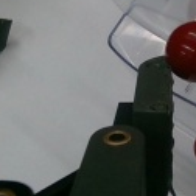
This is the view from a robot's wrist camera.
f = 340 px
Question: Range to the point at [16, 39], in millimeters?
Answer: Somewhere near 267 millimeters.

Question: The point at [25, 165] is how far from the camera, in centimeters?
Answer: Its depth is about 20.7 centimeters.

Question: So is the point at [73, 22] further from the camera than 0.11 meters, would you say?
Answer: yes

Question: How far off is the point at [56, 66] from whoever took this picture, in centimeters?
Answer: About 23.9 centimeters.

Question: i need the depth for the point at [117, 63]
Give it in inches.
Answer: That's 8.8 inches.

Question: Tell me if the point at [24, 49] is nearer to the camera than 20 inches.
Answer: yes

